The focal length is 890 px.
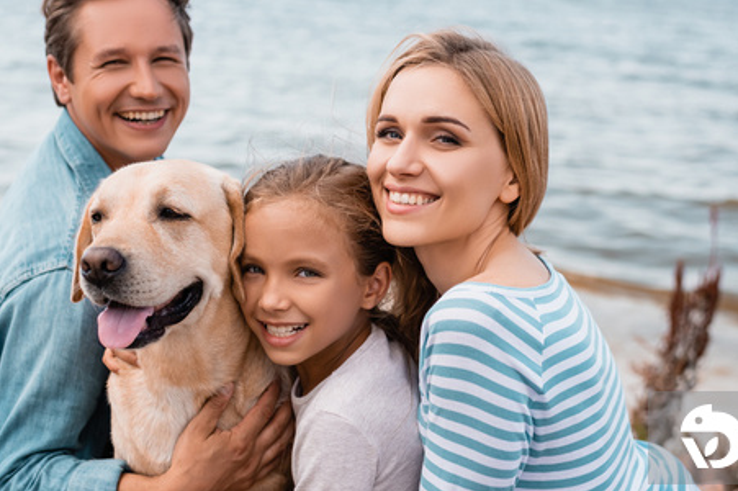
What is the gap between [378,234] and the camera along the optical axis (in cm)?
284

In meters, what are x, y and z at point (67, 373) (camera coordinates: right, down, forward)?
(-0.92, 0.39, 2.75)

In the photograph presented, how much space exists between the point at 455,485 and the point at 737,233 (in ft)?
32.7

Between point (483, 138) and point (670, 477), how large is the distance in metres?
1.34

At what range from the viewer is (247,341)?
2.93 metres

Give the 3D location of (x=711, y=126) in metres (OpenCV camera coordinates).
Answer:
(7.03, -2.44, 18.02)

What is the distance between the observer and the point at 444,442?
2308 mm

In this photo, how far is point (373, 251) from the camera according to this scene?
9.30 ft

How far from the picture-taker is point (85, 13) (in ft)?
10.8

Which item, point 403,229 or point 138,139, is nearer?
point 403,229

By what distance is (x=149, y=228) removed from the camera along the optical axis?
266 centimetres

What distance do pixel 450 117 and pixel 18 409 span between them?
155 cm

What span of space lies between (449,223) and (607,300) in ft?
21.9

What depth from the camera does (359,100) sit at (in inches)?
690

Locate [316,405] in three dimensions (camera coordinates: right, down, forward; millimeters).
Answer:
(-149, 454, 2569)

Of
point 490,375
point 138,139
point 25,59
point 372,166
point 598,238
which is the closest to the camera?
point 490,375

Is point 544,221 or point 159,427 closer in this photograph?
point 159,427

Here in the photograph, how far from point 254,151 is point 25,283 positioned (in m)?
0.87

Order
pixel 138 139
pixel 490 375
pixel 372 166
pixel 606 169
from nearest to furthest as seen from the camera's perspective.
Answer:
pixel 490 375, pixel 372 166, pixel 138 139, pixel 606 169

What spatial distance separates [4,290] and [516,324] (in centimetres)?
160

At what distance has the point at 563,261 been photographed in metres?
9.97

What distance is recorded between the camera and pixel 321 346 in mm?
2723

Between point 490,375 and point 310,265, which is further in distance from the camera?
point 310,265
